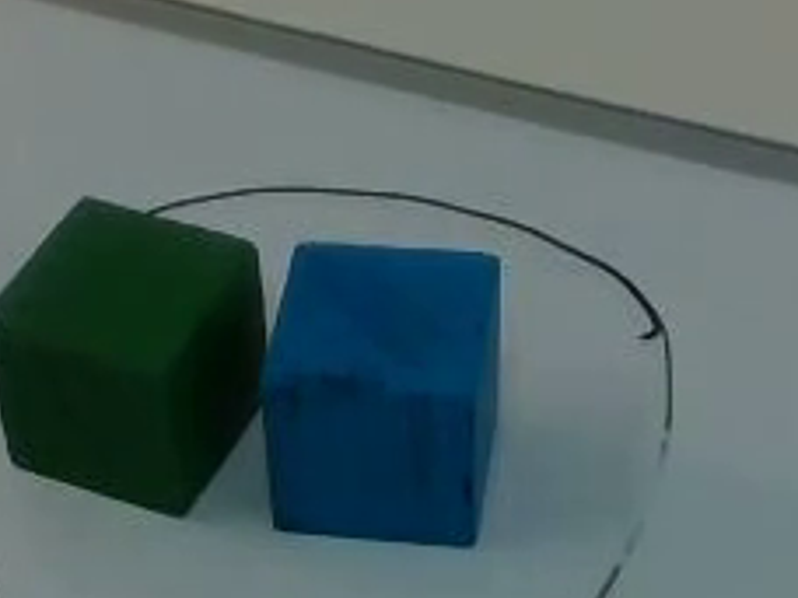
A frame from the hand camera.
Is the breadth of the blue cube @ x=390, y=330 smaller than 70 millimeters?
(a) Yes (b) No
a

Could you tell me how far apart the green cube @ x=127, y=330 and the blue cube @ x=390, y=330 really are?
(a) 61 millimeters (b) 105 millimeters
a

